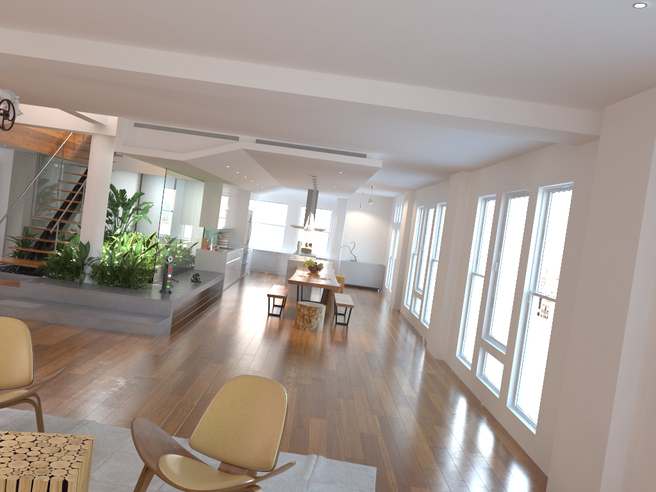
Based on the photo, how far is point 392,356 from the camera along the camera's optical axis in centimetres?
794

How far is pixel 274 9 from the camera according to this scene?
298 cm

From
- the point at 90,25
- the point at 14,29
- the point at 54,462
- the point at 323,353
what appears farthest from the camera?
the point at 323,353

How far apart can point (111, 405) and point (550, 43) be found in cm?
415

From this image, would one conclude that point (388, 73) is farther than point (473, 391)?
No

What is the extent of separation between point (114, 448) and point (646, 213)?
12.2ft

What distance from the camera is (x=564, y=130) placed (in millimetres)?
4168

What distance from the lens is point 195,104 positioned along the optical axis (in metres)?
5.59

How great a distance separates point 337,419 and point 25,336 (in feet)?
8.62

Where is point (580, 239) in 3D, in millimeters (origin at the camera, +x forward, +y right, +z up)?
(4405, 1955, 52)

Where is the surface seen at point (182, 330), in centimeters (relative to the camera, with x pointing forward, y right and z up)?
(777, -199, -116)

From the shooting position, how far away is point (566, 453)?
390 cm

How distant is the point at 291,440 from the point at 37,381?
2367mm

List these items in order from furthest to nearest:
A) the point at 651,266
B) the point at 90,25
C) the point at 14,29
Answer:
the point at 14,29 → the point at 90,25 → the point at 651,266

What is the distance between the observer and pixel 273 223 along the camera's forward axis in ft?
57.0

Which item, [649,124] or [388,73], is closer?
[649,124]

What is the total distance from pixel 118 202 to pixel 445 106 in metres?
9.03

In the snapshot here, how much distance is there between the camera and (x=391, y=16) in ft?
9.39

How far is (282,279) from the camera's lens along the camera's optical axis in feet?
52.1

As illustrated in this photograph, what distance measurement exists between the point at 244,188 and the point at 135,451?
983cm

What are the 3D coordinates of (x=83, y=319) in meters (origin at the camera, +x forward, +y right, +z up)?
(7.23, -3.11, -0.93)

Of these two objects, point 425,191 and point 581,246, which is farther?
point 425,191

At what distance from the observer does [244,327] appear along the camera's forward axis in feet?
28.2
